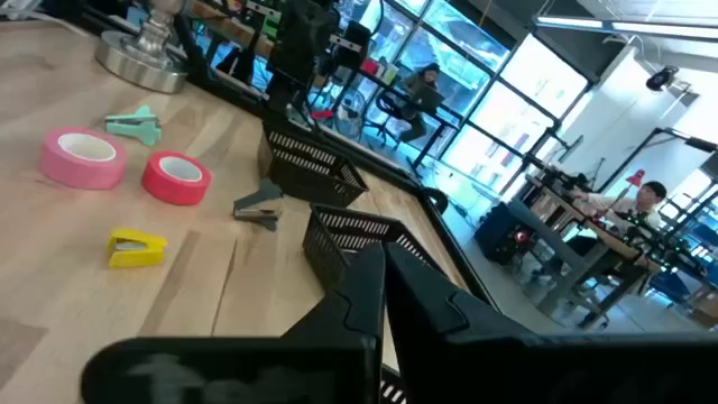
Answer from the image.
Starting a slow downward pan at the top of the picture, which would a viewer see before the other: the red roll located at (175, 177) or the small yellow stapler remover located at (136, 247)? the red roll
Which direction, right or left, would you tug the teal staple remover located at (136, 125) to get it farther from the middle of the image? left
